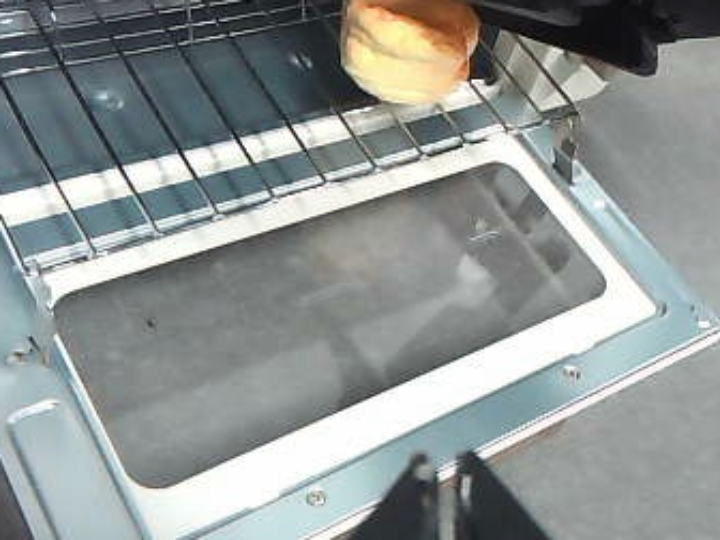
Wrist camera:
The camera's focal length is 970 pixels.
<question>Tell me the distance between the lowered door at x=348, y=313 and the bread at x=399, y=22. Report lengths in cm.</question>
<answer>13.4 cm</answer>
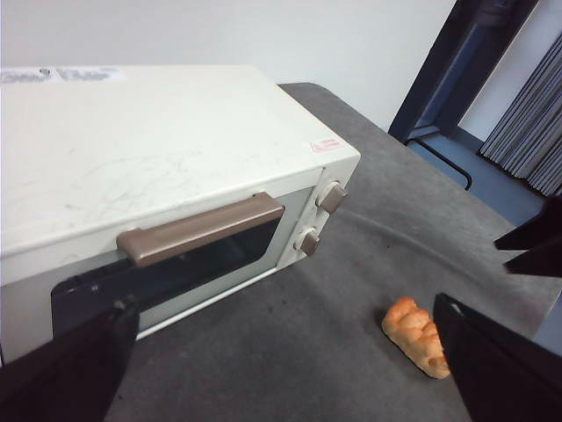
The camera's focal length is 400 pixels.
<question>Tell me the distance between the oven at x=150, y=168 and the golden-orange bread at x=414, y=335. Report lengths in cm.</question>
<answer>37.9 cm</answer>
